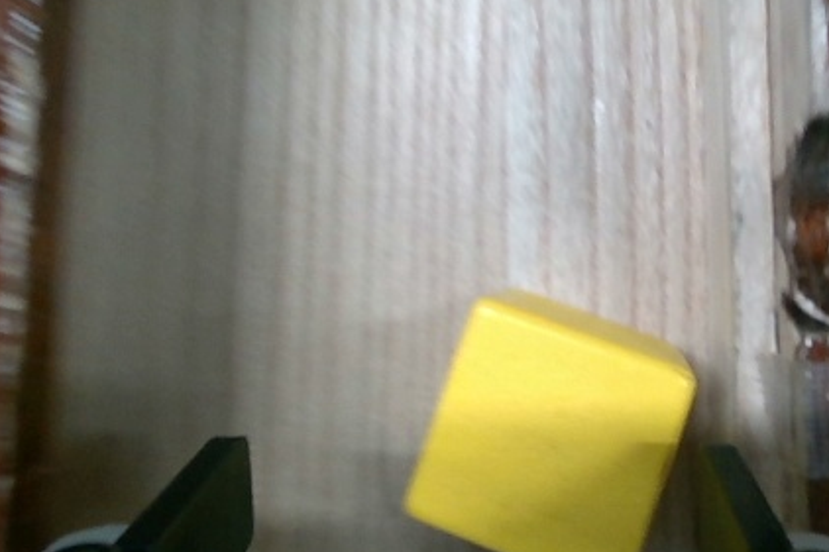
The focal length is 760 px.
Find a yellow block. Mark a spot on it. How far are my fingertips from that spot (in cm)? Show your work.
Where the fingertips would meet: at (481, 462), depth ~ 16.4 cm
Yellow block: at (551, 448), depth ~ 16.8 cm
Ahead = object depth - fingertip depth = 16.8 - 16.4 = 0.4 cm
Right of the fingertips ~ 1.5 cm
Down from the fingertips ~ -0.1 cm
Distance = sqrt(ahead**2 + right**2 + down**2) = sqrt(0.4**2 + 1.5**2 + (-0.1)**2) = 1.6 cm
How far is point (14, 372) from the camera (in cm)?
16.4
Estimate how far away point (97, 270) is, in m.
0.218
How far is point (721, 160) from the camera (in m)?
0.172
